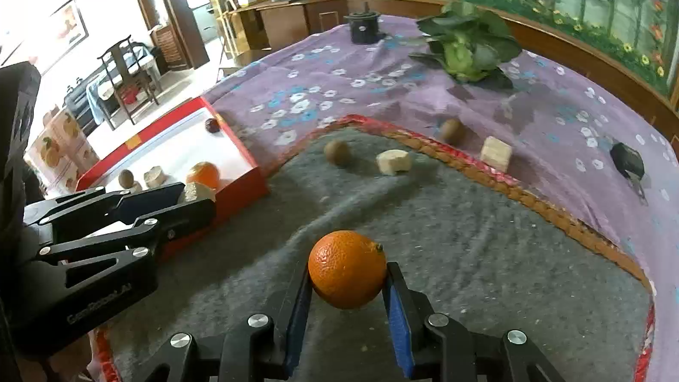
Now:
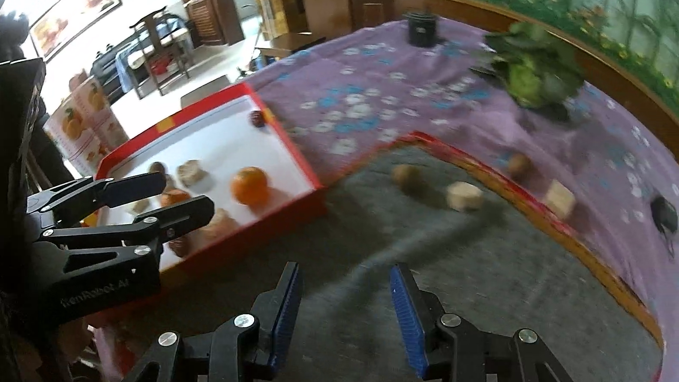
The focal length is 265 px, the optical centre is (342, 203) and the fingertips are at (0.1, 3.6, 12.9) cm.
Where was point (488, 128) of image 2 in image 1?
[421, 102]
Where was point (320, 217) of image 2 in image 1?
[263, 197]
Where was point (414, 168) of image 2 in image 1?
[344, 143]
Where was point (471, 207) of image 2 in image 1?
[400, 169]
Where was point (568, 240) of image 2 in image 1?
[510, 189]
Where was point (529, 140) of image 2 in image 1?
[461, 105]
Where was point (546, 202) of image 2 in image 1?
[482, 157]
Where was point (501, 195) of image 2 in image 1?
[432, 156]
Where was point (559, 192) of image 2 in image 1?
[493, 146]
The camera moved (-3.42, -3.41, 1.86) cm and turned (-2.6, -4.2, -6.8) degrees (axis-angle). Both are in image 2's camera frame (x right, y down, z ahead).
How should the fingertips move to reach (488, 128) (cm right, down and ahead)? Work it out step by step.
Match in image 1: (421, 102)
Lens distortion: too large to triangulate
Depth: about 24.5 cm
Right of the camera: about 15.6 cm
Down from the camera: about -8.0 cm
Offset = (right, down, depth) - fingertips = (15.6, -8.0, 24.5) - (0.1, 3.6, 12.9) = (15.5, -11.6, 11.6) cm
Is that point where the fingertips would close? no
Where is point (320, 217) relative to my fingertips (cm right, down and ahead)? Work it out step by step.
Match in image 1: (263, 197)
Lens distortion: small
With the camera's turn undone = (263, 197) rotated by (2.6, 4.2, 6.8) degrees = (285, 177)
Disparity in y = 177 - 217 = -40 px
Pixels from centre = 177 - 203 = -26 px
Depth = (focal length * move down - pixels from centre * move ahead) / disparity = (265 * (-3.41) - (-26) * 1.86) / (-40) = (-903.65 - (-48.36)) / (-40) = -855.29 / (-40) = 21.4 cm
Right of the camera = (x - centre x) * depth / focal length = (320 - 342) * 21.4 / 265 = -1.8 cm
Down from the camera = (y - centre y) * depth / focal length = (217 - 203) * 21.4 / 265 = 1.1 cm
Offset = (right, down, depth) - fingertips = (-1.8, 1.1, 21.4) - (0.1, 3.6, 12.9) = (-1.9, -2.5, 8.5) cm
Is that point where the fingertips would close? no
